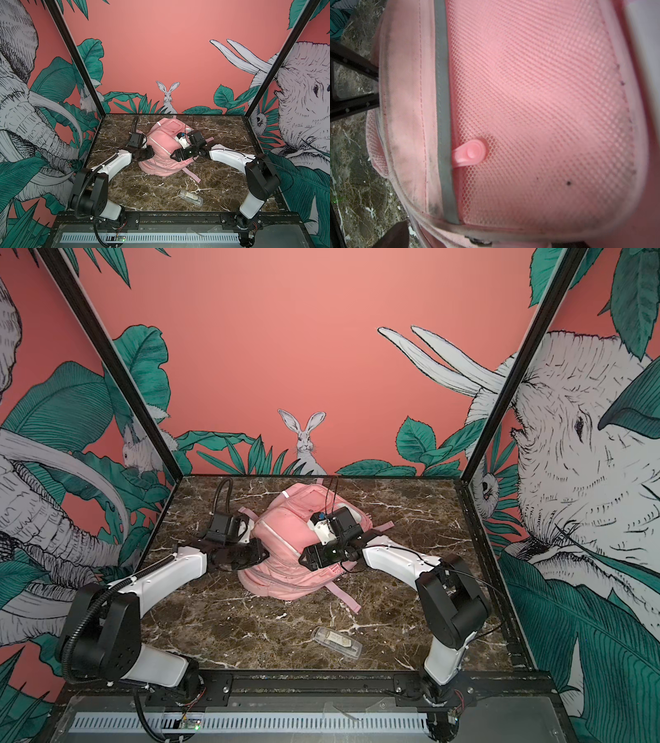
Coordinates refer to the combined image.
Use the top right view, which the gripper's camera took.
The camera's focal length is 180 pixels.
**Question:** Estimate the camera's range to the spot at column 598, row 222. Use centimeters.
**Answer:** 7.0 cm.

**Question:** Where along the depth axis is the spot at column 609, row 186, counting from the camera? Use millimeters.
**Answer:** 71 mm.

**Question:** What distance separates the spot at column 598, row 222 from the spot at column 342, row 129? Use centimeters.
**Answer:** 45.0 cm.

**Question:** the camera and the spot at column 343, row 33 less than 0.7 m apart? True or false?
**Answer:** True.

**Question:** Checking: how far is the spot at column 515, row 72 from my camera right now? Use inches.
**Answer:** 3.6 in.

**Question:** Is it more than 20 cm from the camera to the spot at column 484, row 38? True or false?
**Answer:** False.

